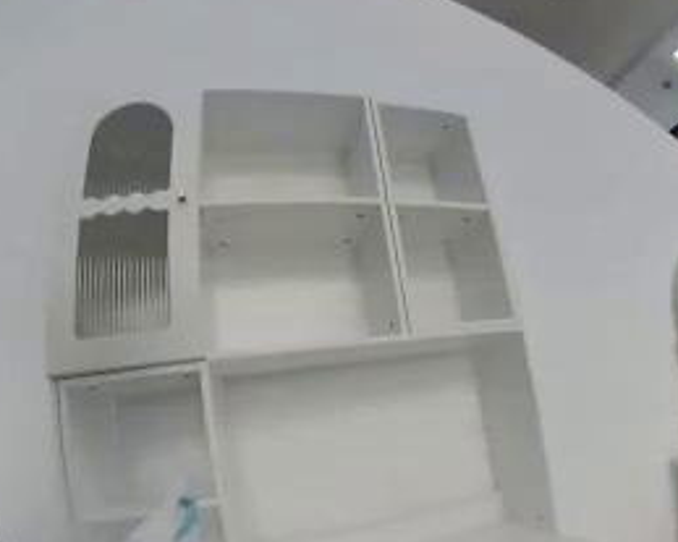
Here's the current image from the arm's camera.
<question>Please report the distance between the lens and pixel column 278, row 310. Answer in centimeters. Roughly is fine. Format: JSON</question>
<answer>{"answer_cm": 102}</answer>
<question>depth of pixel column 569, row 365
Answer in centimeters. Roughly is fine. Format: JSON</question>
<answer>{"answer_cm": 108}</answer>
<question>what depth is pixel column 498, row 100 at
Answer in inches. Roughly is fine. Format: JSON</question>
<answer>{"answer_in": 57}</answer>
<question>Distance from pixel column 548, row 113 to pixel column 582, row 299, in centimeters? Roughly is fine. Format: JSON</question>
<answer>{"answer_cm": 81}</answer>
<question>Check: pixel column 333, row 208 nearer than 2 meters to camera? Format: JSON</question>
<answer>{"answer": true}</answer>
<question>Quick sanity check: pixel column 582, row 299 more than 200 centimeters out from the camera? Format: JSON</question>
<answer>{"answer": false}</answer>
